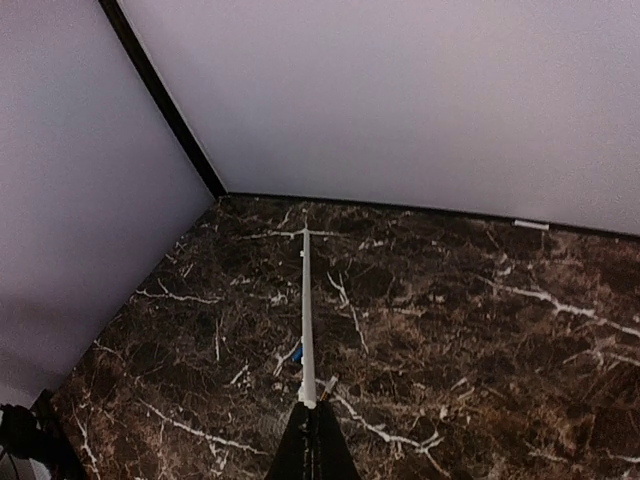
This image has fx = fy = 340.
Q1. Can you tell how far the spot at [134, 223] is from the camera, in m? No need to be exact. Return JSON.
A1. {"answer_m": 0.78}

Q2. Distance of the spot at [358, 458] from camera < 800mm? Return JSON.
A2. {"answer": true}

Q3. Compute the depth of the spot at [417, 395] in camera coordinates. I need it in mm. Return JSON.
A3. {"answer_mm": 368}

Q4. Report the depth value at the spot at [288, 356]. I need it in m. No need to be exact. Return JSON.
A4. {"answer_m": 0.48}

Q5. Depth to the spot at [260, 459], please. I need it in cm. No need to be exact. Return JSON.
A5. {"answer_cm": 37}

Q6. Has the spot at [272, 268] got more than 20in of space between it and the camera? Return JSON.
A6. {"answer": true}

